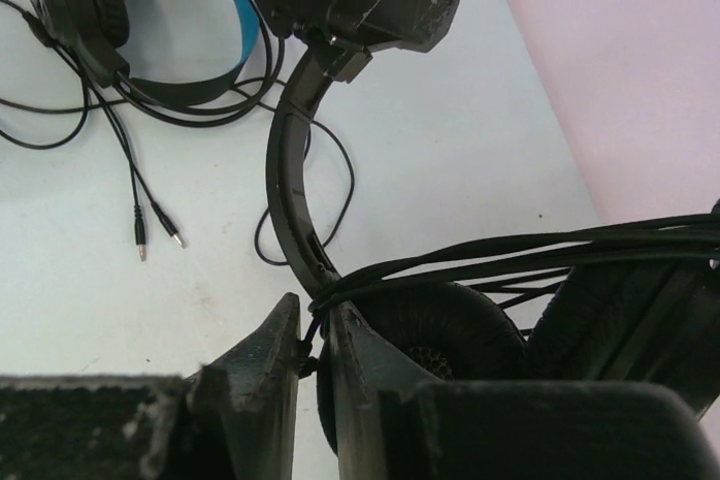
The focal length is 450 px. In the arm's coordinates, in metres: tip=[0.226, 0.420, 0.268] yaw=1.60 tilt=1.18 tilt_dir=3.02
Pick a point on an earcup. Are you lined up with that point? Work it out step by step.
Earcup: at (598, 305)
Where the gripper would land, going straight down: (212, 343)
Error right in the image: about 0.061 m
Error up in the image: about -0.006 m (measured in the arm's xy plane; from this camera angle, the point appears above the landing spot)
Image right, in the arm's axes = (cos(yaw), sin(yaw)) = (cos(1.60), sin(1.60)) = (-0.029, 1.000)
Image up, in the arm's axes = (-sin(yaw), cos(yaw)) = (-1.000, -0.029)
Move = error right * image right + error up * image up = 0.061 * (-0.029, 1.000) + (-0.006) * (-1.000, -0.029) = (0.004, 0.061) m
New position = tip + move = (0.226, 0.420) + (0.004, 0.061) = (0.230, 0.481) m
Length of the move = sqrt(0.004^2 + 0.061^2) = 0.061 m
Lined up (within 0.02 m)? 0.061 >= 0.02, so no
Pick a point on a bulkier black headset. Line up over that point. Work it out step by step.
Bulkier black headset: at (644, 320)
Where the gripper would land, going straight down: (212, 343)
Error right in the image: about 0.068 m
Error up in the image: about -0.010 m (measured in the arm's xy plane; from this camera angle, the point appears above the landing spot)
Image right, in the arm's axes = (cos(yaw), sin(yaw)) = (cos(1.60), sin(1.60)) = (-0.029, 1.000)
Image up, in the arm's axes = (-sin(yaw), cos(yaw)) = (-1.000, -0.029)
Move = error right * image right + error up * image up = 0.068 * (-0.029, 1.000) + (-0.010) * (-1.000, -0.029) = (0.008, 0.068) m
New position = tip + move = (0.226, 0.420) + (0.008, 0.068) = (0.234, 0.488) m
Length of the move = sqrt(0.008^2 + 0.068^2) = 0.068 m
Lined up already (within 0.02 m)? 0.068 >= 0.02, so no
